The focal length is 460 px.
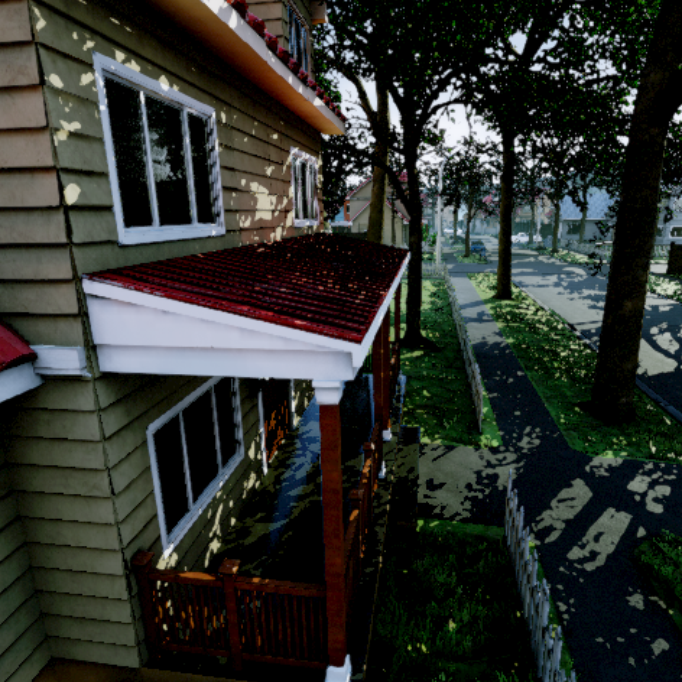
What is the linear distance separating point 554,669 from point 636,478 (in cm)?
512

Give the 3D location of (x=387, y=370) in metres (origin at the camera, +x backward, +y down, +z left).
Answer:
(-7.93, 0.50, -0.82)

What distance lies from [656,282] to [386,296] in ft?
99.2

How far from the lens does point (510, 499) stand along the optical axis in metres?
5.87

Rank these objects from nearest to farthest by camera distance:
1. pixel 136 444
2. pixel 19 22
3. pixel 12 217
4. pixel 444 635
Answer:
pixel 19 22
pixel 12 217
pixel 136 444
pixel 444 635

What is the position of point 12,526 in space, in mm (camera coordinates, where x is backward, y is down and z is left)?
(-4004, 1540, 2722)

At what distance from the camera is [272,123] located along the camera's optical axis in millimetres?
7235

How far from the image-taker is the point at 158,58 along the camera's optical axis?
4236 millimetres

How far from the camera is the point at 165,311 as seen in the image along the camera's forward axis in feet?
11.0

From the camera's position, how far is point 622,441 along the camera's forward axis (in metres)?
8.98

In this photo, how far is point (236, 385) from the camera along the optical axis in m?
6.15

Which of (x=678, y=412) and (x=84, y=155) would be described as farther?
(x=678, y=412)

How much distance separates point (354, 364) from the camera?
10.5 feet

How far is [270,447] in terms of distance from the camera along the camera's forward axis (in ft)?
25.6

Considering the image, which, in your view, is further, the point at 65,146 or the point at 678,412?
the point at 678,412

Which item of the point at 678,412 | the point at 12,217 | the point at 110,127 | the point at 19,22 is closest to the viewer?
the point at 19,22

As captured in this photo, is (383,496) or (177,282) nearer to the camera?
(177,282)

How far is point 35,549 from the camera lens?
4.14 meters

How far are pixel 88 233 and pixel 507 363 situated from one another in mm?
12444

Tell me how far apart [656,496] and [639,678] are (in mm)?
3627

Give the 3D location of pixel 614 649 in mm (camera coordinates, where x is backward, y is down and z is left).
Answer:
(-4710, 3200, -2851)

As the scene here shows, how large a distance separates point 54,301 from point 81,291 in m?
0.22

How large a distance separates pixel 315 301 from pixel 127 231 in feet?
5.43
